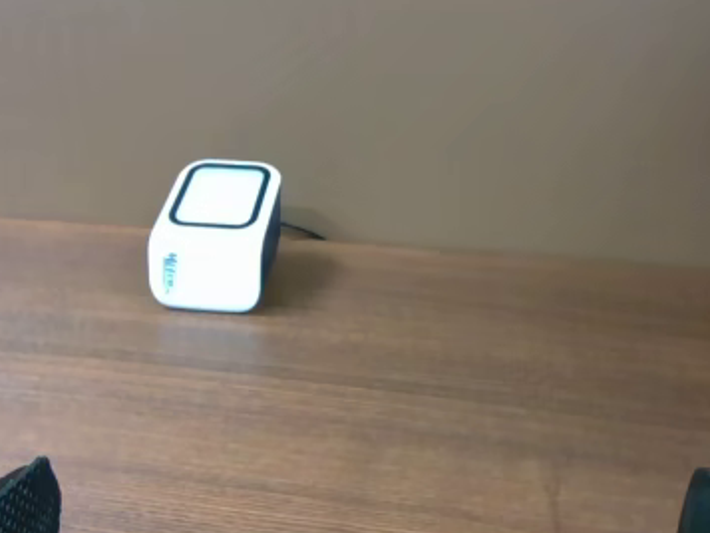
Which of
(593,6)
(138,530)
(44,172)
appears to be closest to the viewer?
(138,530)

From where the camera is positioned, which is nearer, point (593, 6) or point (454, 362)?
point (454, 362)

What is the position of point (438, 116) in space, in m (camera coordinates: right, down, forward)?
(0.075, -0.134, 0.573)

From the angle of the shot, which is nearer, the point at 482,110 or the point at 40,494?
the point at 40,494

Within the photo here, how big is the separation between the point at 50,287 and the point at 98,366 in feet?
0.455

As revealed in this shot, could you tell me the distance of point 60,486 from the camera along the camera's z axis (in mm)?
346

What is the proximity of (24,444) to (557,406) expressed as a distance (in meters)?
0.324

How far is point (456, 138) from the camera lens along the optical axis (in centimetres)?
58.0

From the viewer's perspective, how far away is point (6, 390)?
417 millimetres

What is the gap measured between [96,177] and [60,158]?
0.128ft

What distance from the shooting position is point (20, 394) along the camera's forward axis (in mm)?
415

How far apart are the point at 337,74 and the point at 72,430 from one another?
0.358 m

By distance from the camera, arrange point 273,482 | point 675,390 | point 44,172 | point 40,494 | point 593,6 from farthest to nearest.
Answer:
point 44,172
point 593,6
point 675,390
point 273,482
point 40,494

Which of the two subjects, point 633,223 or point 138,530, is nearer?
point 138,530

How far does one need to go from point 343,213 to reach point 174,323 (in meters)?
0.205

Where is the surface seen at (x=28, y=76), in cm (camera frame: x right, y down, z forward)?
(-30.6, -17.8, 60.8)

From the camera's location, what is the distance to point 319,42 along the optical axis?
0.559 metres

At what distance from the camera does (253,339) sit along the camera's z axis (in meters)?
0.479

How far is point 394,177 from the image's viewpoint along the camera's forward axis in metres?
0.604

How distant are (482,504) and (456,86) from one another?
1.176 feet

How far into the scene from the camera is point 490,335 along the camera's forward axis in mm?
493

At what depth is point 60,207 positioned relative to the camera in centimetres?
66.6

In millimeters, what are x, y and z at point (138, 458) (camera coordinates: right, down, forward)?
(-122, 108, 365)
